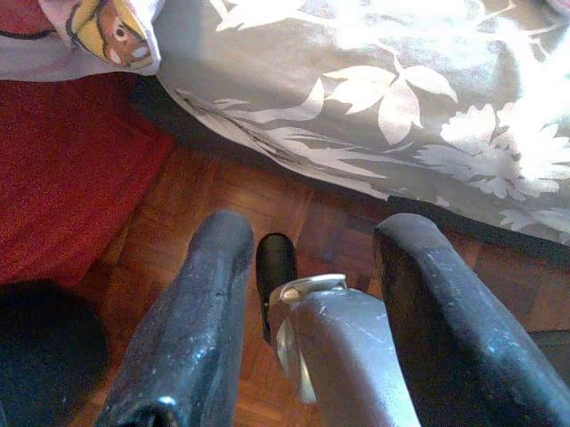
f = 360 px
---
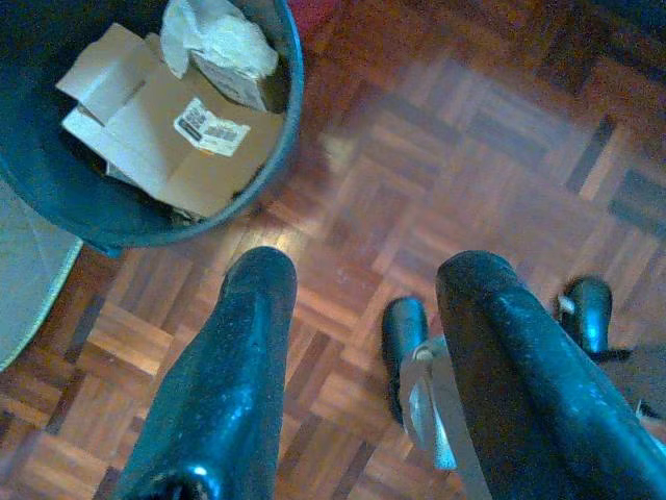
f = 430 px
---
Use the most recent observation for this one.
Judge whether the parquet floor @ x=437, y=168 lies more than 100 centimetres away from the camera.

No

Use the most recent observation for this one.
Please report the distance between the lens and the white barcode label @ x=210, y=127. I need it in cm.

49.3 centimetres

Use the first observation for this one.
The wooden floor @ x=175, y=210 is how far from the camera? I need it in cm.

65.9 centimetres

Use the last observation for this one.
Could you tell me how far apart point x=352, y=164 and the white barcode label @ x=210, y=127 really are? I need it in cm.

22.8 centimetres

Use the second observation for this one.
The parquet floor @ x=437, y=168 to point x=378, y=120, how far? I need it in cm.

11.6 centimetres

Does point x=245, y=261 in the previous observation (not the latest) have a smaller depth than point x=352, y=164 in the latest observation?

Yes

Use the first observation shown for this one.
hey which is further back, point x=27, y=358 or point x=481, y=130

Point x=27, y=358

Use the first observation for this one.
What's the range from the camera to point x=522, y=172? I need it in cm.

26.0 centimetres

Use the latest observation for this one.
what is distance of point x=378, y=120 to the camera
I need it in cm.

63.9 centimetres

